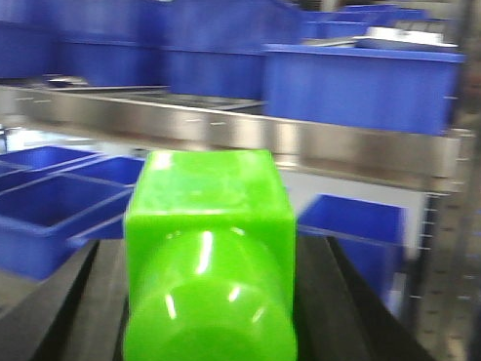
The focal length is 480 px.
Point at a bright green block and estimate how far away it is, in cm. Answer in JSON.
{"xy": [209, 213], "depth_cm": 8.7}
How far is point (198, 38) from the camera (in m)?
1.279
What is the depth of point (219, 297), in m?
0.077
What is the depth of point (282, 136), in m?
0.966
